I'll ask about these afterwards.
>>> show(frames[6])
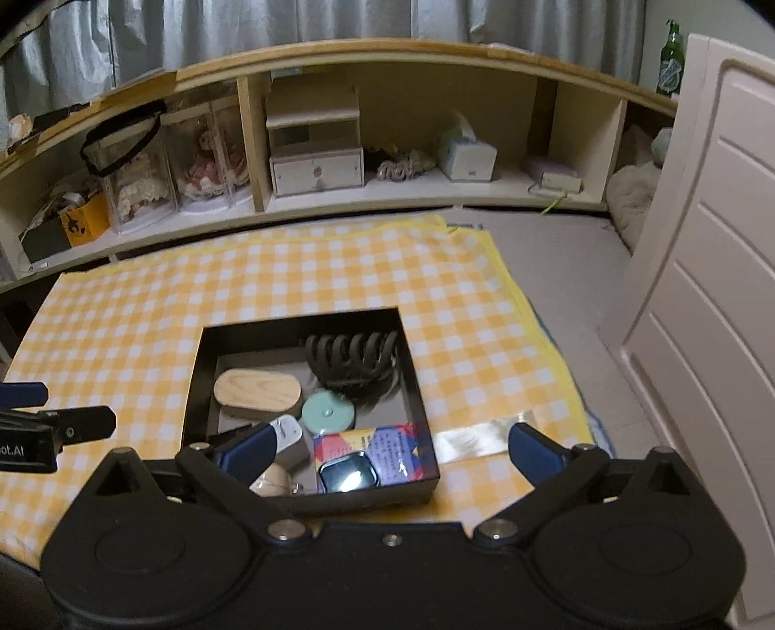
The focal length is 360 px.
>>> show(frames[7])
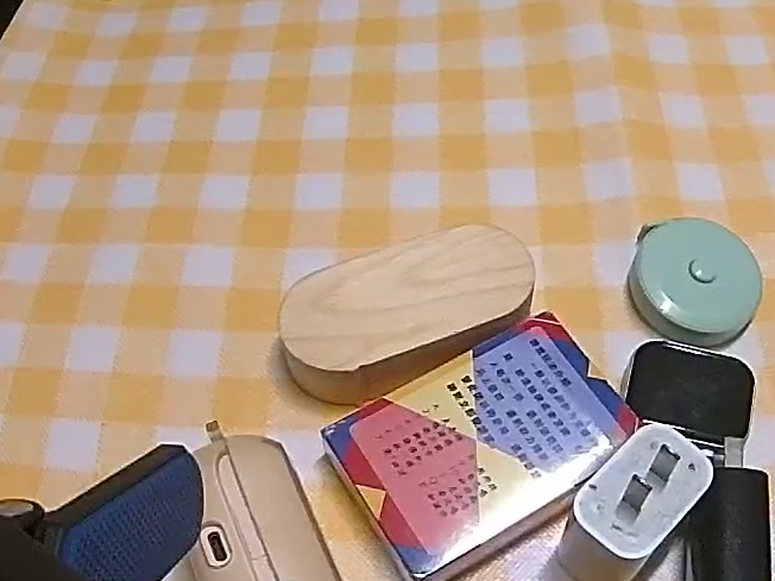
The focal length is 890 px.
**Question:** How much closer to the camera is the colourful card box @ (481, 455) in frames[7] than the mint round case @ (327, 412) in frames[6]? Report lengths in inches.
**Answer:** 2.4 in

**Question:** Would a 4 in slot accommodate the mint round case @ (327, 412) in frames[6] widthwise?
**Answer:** Yes

